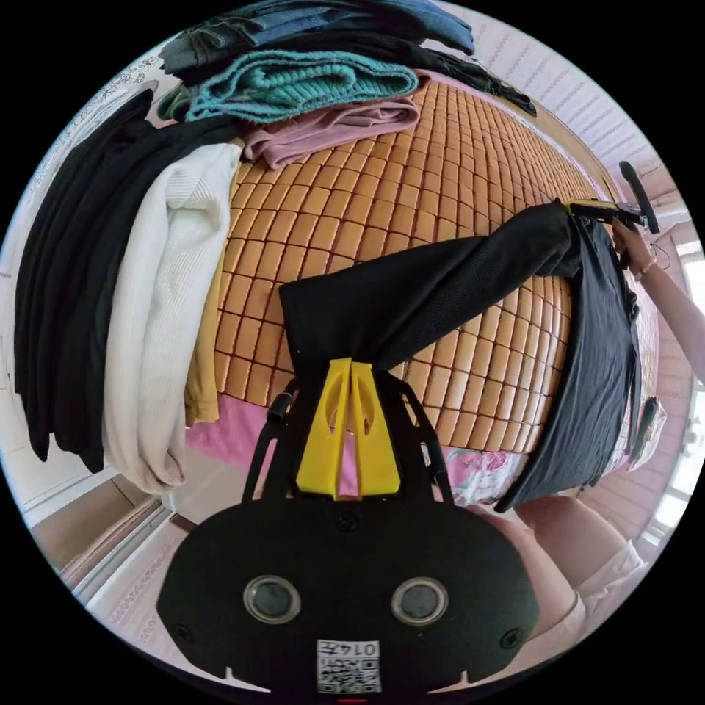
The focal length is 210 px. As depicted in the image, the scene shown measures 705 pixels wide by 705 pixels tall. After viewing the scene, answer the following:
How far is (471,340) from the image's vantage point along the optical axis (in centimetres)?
20.3

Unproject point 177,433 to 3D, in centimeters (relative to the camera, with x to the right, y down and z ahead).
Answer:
(-14.6, 6.1, 12.5)

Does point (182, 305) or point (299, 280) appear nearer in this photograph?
point (182, 305)

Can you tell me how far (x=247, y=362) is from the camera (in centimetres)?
19.3

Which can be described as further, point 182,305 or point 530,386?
point 530,386

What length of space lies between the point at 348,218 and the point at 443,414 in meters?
0.231

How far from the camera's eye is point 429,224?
19.6 centimetres

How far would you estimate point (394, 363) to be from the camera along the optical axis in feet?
0.636

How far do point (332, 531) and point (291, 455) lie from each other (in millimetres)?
32

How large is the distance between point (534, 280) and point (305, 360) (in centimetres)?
30.6

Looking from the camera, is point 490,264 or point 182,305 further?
point 490,264

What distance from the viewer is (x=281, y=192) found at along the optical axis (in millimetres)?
186

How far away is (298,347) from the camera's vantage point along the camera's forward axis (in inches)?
7.39

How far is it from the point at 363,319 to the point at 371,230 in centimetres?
9.6

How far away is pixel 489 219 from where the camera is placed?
20.5 cm

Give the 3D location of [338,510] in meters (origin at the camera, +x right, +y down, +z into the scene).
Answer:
(-0.005, 0.042, 0.048)

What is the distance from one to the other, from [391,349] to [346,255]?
10.3 cm

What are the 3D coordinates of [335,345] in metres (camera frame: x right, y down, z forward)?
(-0.019, -0.013, 0.195)

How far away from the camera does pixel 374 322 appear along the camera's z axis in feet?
0.633

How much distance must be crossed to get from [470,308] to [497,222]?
0.153 metres

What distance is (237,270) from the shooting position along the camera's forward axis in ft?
0.619
